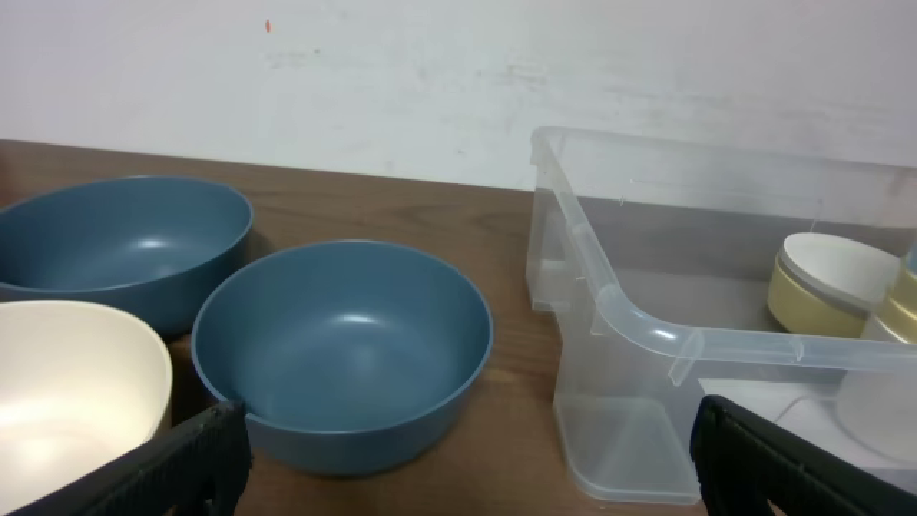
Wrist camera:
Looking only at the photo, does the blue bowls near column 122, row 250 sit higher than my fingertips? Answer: yes
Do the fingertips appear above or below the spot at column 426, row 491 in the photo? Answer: above
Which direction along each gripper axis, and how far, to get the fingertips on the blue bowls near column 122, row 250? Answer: left 28.8 cm, down 9.3 cm and forward 28.2 cm
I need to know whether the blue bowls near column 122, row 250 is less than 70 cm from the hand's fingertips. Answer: yes
